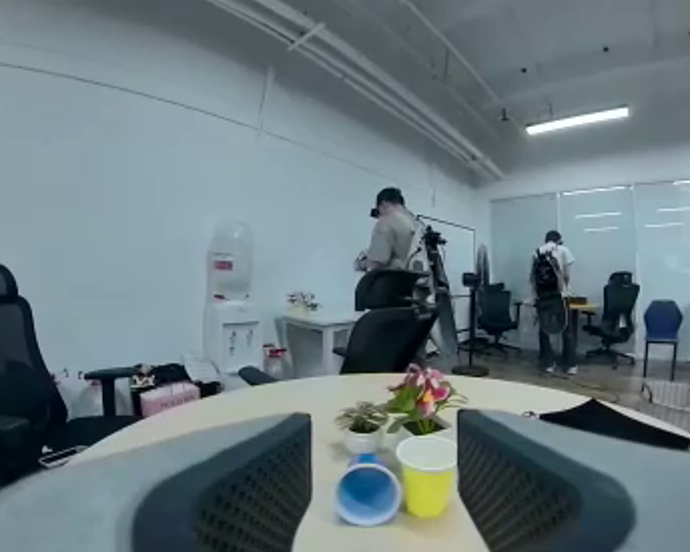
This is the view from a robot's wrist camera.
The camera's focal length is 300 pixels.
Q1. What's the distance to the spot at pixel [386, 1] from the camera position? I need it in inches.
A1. 87.9 inches

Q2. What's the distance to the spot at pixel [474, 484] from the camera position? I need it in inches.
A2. 3.3 inches

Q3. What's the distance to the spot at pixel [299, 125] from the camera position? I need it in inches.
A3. 96.0 inches

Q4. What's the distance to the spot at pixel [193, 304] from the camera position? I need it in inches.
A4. 74.4 inches

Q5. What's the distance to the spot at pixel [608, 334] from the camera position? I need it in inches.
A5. 107.0 inches

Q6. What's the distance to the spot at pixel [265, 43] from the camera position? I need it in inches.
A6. 85.2 inches

